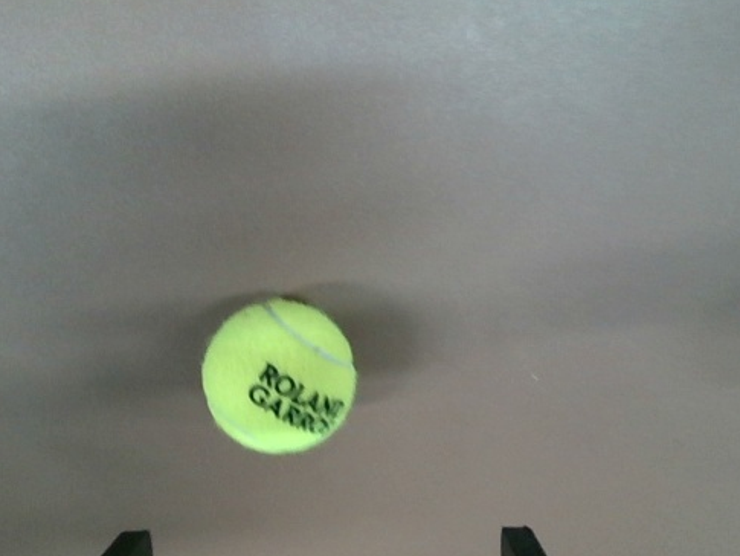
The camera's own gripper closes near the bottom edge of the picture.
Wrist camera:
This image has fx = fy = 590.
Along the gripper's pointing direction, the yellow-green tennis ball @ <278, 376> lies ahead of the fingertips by 78 mm.
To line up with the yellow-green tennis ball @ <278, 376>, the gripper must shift left.
